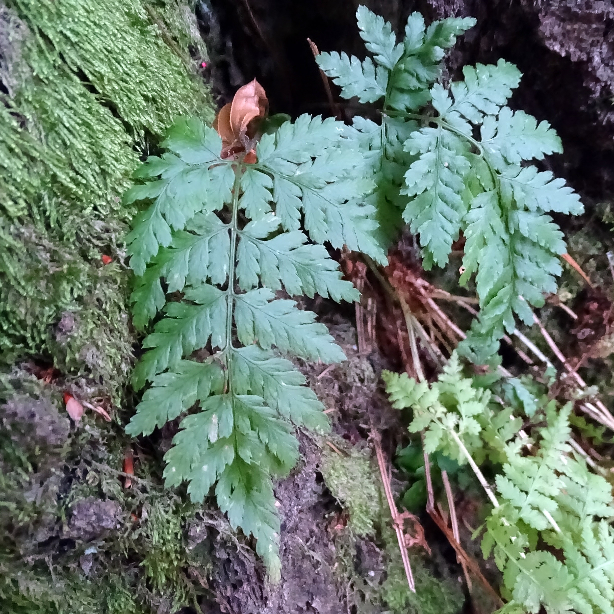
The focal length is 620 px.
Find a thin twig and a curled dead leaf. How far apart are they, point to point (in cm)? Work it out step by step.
Thin twig: pixel (392, 508), depth ≈ 26.5 cm
Curled dead leaf: pixel (241, 122), depth ≈ 25.6 cm
Offset in the image plane ≈ 17.4 cm
Depth offset = 26.5 − 25.6 = 0.9 cm
Straight-line distance = √(offset in the image plane² + depth offset²) = √(17.4² + 0.9²) = 17.4 cm
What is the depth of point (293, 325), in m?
0.21
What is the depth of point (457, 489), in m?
0.28
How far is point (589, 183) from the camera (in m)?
0.29
